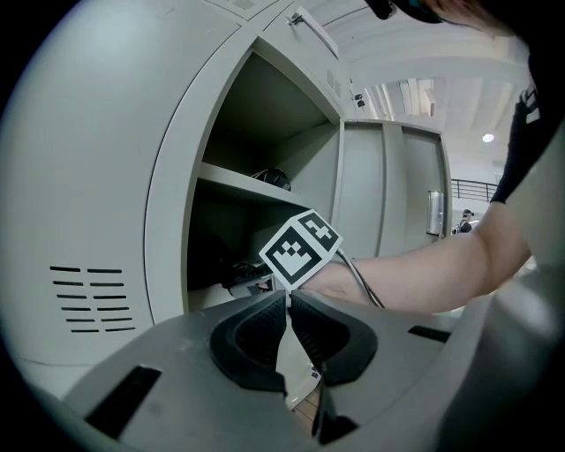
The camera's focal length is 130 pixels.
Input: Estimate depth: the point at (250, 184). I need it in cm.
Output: Measured from the camera, the point at (250, 184) is 19.0 cm away.
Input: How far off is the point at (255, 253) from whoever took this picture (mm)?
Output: Relative to the camera, the point at (255, 253) sits at a depth of 486 mm.
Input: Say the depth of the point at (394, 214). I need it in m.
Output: The depth of the point at (394, 214) is 0.215 m.
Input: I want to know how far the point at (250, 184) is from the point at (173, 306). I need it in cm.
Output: distance from the point at (250, 184) to the point at (173, 306) is roughly 17.5 cm
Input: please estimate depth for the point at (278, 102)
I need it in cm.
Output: The point at (278, 102) has a depth from the camera of 23.7 cm.
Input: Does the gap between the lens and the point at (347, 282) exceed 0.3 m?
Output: No
